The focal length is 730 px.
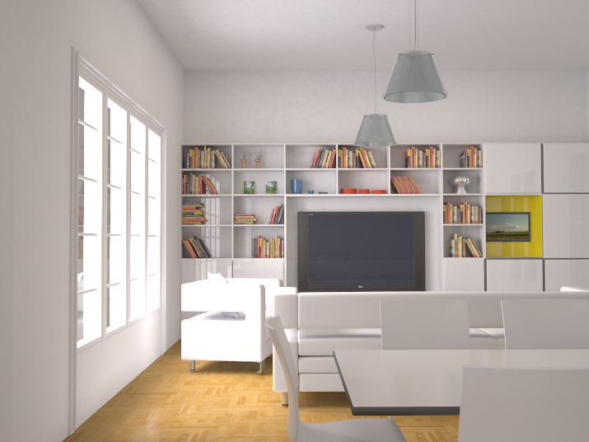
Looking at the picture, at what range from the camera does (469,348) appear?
12.8 ft

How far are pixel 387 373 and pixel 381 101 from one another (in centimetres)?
718

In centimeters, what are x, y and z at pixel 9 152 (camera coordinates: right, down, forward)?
(-128, -31, 328)

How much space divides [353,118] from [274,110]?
106 cm

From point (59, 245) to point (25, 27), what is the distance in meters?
1.33

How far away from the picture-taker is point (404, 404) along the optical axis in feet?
7.80

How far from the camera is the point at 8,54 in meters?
3.27

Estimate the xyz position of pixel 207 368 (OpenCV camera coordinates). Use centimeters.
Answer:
(-85, 144, 716)

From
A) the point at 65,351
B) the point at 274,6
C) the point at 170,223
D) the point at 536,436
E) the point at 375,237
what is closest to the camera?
the point at 536,436

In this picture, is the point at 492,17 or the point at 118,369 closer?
the point at 118,369

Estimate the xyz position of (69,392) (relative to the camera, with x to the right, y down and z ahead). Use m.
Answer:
(-1.45, 1.10, 4.73)

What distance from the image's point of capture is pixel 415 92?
5324 mm

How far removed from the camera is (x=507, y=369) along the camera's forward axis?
74.9 inches

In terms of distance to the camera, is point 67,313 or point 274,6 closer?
point 67,313

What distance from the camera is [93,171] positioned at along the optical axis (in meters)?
5.49

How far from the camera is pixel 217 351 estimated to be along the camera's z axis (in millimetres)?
6828

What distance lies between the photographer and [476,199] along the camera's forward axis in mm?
9593

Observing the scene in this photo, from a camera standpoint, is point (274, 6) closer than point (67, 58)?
No

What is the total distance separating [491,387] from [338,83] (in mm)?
8110

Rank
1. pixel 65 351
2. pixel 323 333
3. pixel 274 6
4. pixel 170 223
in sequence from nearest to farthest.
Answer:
pixel 65 351
pixel 323 333
pixel 274 6
pixel 170 223

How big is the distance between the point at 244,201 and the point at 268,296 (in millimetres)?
2205

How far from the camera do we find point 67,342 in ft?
15.5

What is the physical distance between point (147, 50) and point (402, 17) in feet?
8.50
